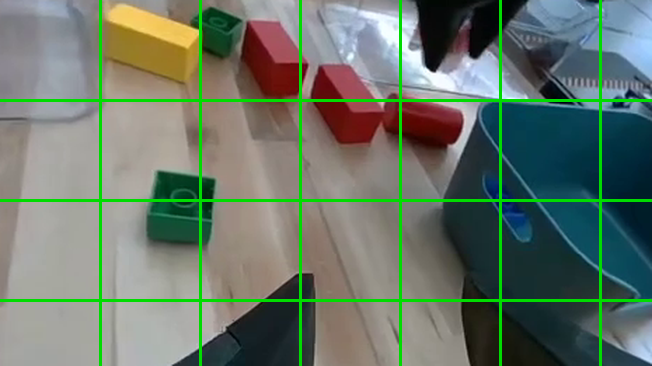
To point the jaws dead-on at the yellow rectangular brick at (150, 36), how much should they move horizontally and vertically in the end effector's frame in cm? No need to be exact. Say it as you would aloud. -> Left fourteen centimetres / up six centimetres
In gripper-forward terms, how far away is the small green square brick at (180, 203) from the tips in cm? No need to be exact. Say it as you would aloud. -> Fourteen centimetres
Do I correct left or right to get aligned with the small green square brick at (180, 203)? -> Left
